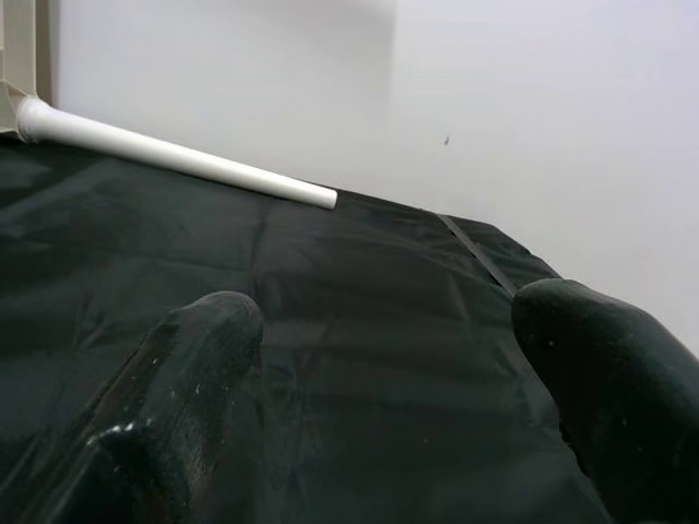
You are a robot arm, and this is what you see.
viewer distance to the spot at pixel (125,158) (centimetres) = 53.4
camera range to the spot at pixel (430,310) (centimetres) = 36.9
the spot at pixel (374,32) range from camera (centimetres) = 54.6
the spot at pixel (383,76) observed depth (centimetres) = 56.8
